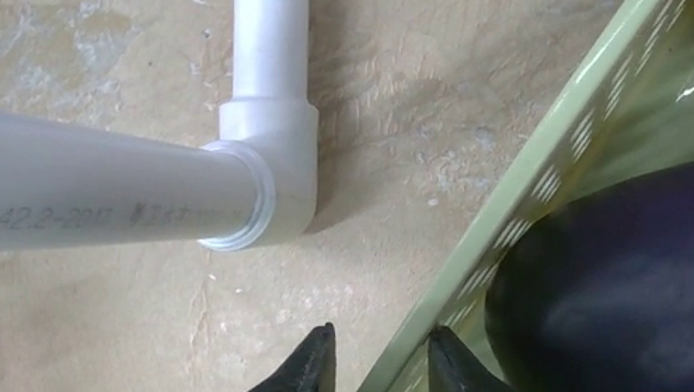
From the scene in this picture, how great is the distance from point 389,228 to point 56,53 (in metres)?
0.158

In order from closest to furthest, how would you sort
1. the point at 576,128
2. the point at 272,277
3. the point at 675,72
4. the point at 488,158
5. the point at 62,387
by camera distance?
the point at 576,128
the point at 675,72
the point at 488,158
the point at 272,277
the point at 62,387

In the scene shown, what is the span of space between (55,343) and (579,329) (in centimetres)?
22.1

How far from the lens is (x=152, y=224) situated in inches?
5.40

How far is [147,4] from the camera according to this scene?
25.0 cm

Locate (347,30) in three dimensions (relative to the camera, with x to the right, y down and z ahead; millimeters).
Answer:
(0, -59, 224)

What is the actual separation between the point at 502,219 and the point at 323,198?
116 millimetres

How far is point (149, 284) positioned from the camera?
0.247 m

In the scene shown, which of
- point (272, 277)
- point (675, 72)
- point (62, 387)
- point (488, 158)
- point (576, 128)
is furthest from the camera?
point (62, 387)

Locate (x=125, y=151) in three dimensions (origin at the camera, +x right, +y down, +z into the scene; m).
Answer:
(-0.045, -0.009, 0.127)

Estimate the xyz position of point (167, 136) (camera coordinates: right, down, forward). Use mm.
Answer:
(-70, -23, 246)

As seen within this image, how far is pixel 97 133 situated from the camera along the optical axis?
124 mm

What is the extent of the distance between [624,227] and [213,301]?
0.520ft

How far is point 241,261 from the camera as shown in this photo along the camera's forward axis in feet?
0.771

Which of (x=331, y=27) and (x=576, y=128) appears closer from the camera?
(x=576, y=128)

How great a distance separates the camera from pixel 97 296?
255 millimetres

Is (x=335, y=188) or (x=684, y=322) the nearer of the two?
(x=684, y=322)

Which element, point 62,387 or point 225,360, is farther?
point 62,387

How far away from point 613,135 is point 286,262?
12.2cm

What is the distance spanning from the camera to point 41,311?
0.264 meters

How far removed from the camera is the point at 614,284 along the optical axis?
0.128 metres

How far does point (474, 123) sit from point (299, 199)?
2.57 inches

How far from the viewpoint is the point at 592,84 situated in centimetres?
10.8
